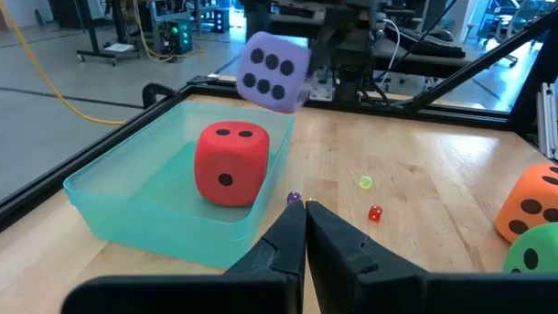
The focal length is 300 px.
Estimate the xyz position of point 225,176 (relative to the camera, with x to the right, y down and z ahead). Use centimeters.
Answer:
(-5.9, 2.1, 32.8)

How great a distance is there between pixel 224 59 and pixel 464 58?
13.666 feet

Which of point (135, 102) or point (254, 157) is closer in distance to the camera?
point (254, 157)

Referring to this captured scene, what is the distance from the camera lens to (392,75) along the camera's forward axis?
3.271 ft

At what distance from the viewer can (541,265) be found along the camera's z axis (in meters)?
0.24

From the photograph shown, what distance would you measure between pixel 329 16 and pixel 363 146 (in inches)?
10.37

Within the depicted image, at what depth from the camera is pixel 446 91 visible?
619 millimetres

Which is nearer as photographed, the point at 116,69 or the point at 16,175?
the point at 16,175

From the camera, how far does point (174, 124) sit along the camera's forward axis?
1.489ft

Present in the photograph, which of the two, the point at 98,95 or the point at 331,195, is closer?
the point at 331,195

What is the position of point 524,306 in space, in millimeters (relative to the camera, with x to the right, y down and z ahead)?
(30, 18, 36)

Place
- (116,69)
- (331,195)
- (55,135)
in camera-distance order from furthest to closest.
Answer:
(116,69)
(55,135)
(331,195)

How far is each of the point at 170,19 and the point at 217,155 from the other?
511.9 centimetres

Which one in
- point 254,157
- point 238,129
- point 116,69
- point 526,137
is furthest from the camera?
point 116,69

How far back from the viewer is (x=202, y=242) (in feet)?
0.87

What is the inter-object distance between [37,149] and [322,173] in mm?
2450

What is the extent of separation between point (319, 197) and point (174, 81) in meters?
3.59

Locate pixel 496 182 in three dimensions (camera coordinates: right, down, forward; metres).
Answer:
(0.328, 0.039, 0.447)

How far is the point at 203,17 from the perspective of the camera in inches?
219.44

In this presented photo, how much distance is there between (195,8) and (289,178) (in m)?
5.75

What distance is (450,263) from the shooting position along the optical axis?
0.31 m

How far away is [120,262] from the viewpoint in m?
0.28

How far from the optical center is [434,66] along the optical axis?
92.4 centimetres
